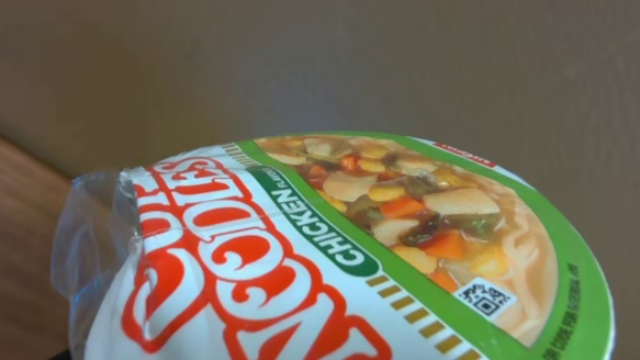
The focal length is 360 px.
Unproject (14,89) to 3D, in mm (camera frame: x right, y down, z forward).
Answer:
(-190, -56, 222)

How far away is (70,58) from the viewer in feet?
0.664

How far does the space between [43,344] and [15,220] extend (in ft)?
0.260

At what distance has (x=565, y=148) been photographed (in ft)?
0.624

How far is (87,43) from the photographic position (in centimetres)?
19.4

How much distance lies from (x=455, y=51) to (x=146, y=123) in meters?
0.186

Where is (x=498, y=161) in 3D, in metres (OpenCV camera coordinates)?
(0.103, -0.010, 0.203)

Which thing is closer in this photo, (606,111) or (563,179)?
(606,111)

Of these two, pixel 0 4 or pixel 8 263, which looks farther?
pixel 8 263

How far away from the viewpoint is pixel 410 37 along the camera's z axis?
0.548ft

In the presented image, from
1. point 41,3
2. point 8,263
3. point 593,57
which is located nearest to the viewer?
point 593,57

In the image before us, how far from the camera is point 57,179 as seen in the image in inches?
10.17

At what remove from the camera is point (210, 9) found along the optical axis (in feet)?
0.566

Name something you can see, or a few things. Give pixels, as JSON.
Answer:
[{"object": "small QR code", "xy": [484, 297]}]

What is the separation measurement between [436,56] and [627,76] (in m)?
0.088

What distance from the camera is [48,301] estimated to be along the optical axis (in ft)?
0.724

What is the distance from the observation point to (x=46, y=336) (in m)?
0.212
